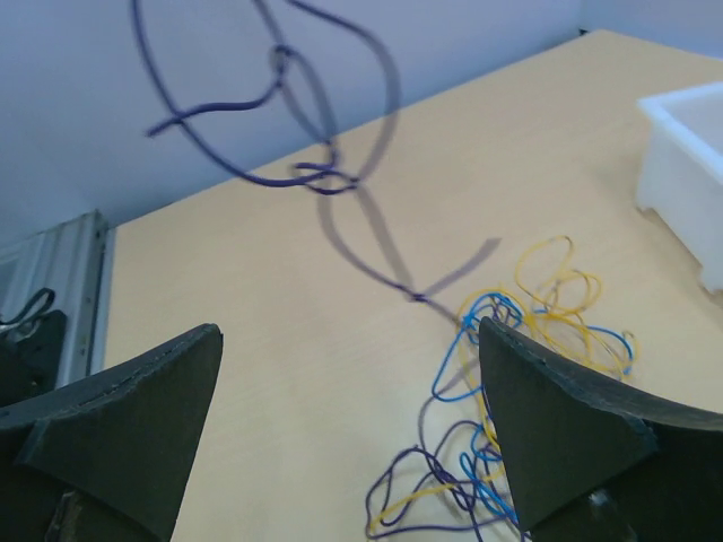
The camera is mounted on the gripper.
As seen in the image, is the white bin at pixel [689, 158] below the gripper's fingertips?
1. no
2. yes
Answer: 1.
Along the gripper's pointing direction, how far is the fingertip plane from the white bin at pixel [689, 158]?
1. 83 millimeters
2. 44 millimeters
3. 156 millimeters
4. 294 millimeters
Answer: 3.
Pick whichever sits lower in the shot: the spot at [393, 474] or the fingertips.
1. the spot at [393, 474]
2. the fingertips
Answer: 1.
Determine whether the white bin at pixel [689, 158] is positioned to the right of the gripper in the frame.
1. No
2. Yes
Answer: 2.
